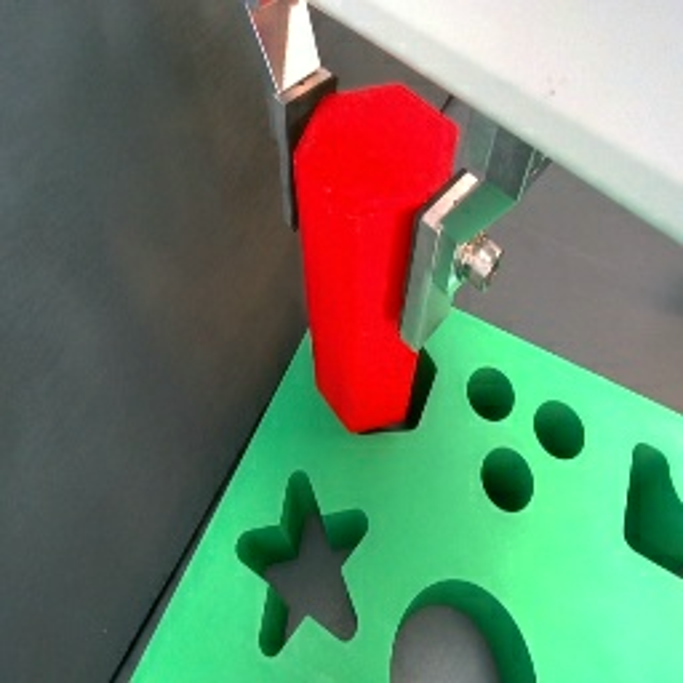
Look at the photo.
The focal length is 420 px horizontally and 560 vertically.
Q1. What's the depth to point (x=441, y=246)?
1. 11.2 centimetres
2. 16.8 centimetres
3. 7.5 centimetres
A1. 1

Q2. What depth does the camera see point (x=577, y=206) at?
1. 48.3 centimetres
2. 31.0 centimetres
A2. 2

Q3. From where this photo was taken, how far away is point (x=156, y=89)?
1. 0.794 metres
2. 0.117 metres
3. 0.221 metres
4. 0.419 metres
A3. 3

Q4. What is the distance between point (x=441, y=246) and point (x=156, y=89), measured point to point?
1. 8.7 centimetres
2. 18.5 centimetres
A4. 2

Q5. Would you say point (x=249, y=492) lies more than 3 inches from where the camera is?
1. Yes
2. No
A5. 1

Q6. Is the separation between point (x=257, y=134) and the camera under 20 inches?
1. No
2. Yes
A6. 2

